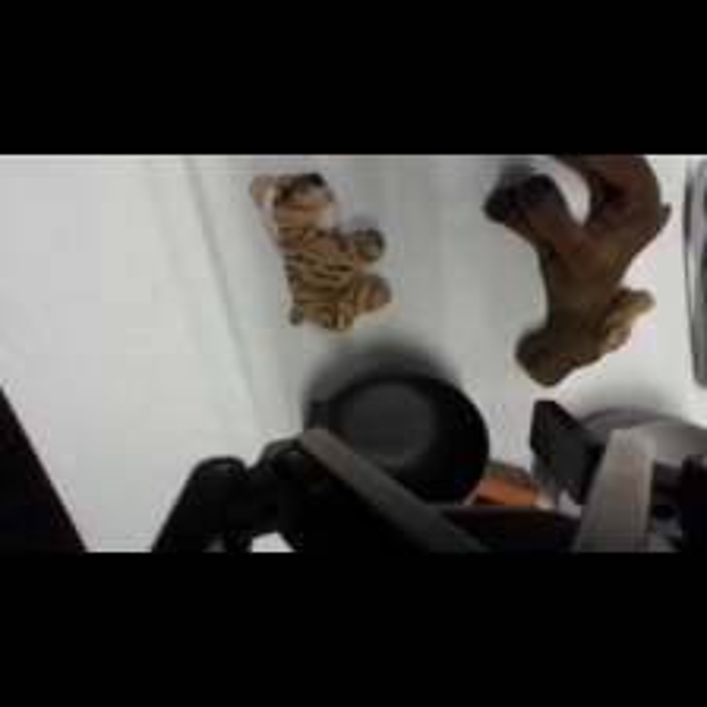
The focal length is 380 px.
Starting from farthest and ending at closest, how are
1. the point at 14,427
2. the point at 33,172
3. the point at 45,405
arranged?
1. the point at 14,427
2. the point at 45,405
3. the point at 33,172

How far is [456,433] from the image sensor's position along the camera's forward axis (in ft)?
1.30

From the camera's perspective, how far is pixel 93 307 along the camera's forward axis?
1.226ft

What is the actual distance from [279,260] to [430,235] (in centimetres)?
14.4

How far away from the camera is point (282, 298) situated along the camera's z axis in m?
0.37

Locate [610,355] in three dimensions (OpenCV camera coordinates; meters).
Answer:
(0.267, -0.003, 0.398)

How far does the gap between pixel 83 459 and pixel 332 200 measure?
15.58 inches

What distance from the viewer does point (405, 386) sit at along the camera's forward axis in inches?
15.69

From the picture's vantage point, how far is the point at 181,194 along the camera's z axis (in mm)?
341

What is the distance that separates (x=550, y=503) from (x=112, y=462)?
1.671 ft

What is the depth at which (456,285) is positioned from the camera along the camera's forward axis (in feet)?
1.22

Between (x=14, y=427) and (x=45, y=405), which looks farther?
(x=14, y=427)

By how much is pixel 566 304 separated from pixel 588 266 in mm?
39

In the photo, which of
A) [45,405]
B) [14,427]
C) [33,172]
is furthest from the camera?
[14,427]

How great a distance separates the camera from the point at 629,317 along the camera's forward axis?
0.33 m

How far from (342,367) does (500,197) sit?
0.21 metres

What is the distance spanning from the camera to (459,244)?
359 mm

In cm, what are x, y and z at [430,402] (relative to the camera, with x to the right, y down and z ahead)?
(8.0, 4.7, 40.4)

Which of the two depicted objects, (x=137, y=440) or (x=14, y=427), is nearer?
(x=137, y=440)

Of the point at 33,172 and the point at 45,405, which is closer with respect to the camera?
the point at 33,172

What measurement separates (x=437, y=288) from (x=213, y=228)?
8.58 inches

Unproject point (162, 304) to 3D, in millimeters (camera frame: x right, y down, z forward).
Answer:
(-188, -53, 374)

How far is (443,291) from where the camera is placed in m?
0.37
